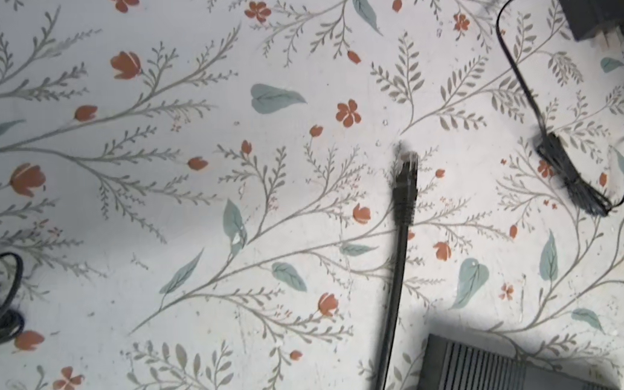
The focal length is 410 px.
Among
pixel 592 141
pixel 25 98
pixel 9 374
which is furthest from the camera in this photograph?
pixel 592 141

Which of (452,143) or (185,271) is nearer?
(185,271)

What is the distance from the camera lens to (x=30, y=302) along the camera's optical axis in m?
0.23

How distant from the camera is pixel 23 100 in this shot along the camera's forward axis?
0.25 metres

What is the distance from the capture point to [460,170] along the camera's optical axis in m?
0.26

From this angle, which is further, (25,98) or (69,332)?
(25,98)

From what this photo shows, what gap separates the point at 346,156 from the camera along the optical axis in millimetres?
252

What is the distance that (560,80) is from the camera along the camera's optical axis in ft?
0.90

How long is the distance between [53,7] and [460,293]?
0.28m

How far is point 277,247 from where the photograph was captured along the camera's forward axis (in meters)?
0.24

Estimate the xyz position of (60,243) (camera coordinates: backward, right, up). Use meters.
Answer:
(-0.234, -0.124, -0.023)

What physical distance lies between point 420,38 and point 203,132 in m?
0.15

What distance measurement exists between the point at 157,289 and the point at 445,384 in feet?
0.52

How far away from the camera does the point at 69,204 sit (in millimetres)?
237

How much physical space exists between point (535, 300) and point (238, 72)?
0.755 feet

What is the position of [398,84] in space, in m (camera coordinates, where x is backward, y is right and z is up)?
(-0.264, 0.059, 0.068)

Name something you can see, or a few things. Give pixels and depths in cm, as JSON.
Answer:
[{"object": "desk", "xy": [121, 26], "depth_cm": 25.8}]

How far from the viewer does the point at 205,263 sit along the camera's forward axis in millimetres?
236
